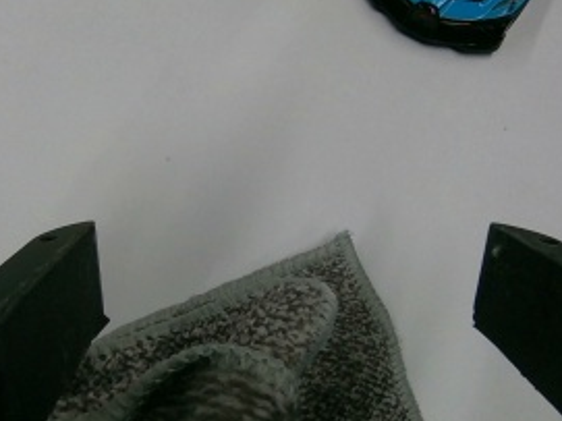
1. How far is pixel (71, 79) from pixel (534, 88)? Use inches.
7.7 inches.
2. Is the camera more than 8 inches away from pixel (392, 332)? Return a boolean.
False
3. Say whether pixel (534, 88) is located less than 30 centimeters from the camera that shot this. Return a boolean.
True
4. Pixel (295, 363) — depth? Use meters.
0.088 meters.
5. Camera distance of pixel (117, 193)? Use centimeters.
15.9 centimeters.
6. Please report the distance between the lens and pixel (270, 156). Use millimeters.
173 millimeters.
